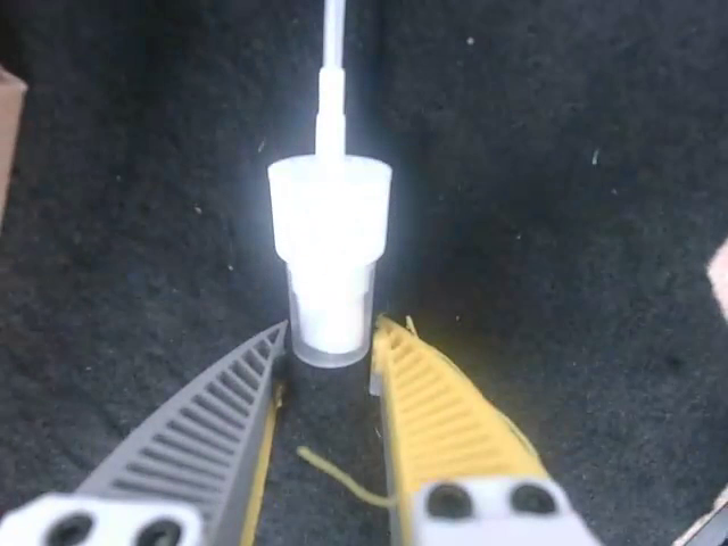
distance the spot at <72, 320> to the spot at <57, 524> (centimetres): 8
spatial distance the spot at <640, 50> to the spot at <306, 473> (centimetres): 13
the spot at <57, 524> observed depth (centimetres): 7
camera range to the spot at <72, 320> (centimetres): 14
